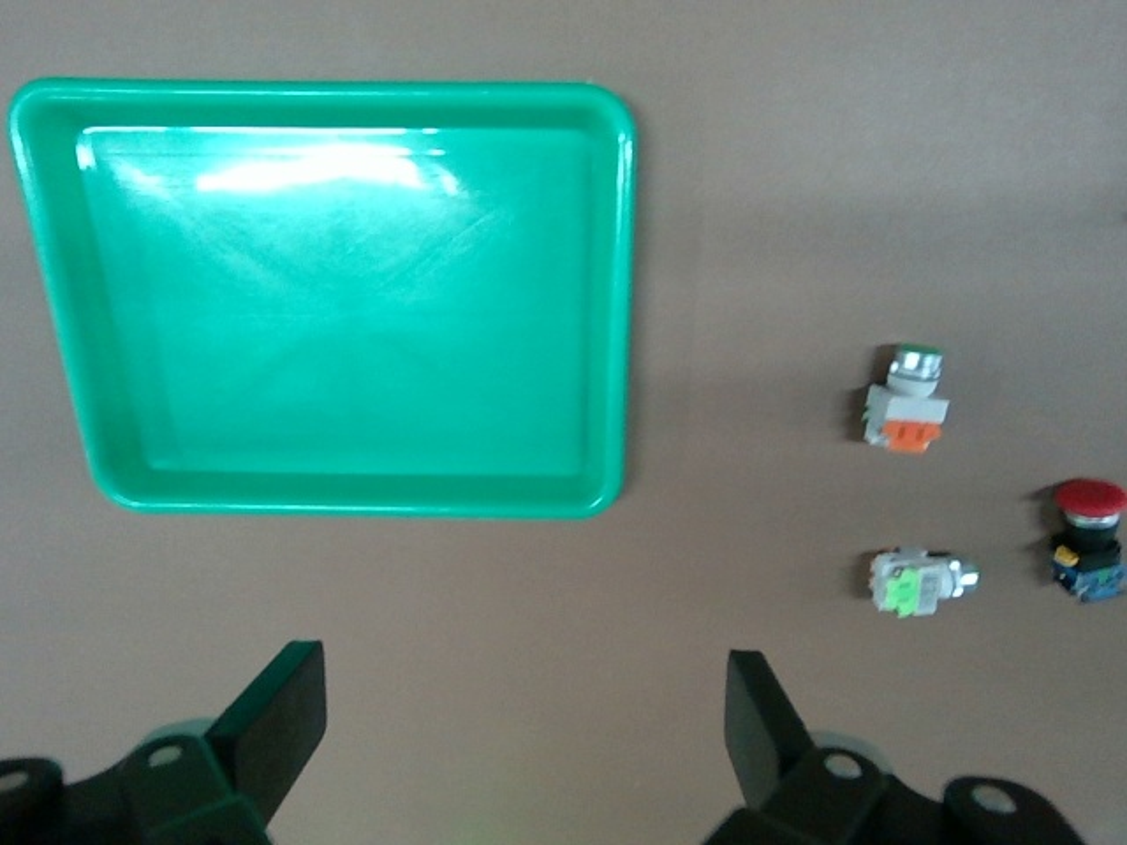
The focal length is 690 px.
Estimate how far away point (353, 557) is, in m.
0.476
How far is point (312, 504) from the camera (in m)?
0.440
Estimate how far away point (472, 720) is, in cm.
52.4
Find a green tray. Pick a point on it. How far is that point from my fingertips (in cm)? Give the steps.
Where the fingertips would meet: pixel (526, 688), depth: about 16.4 cm
Green tray: pixel (338, 298), depth: about 41.4 cm
Forward = object depth - fingertip depth = 41.4 - 16.4 = 25.0 cm
Right of the fingertips: about -13.0 cm
Down from the fingertips: about -14.2 cm
Straight-line distance = sqrt(forward^2 + right^2 + down^2) = sqrt(25.0^2 + (-13.0)^2 + (-14.2)^2) = 31.6 cm
